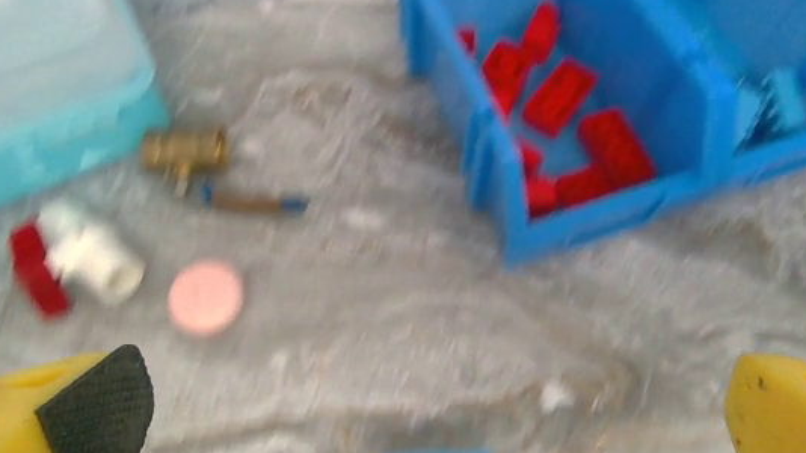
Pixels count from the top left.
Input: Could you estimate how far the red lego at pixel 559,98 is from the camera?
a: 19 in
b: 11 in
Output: a
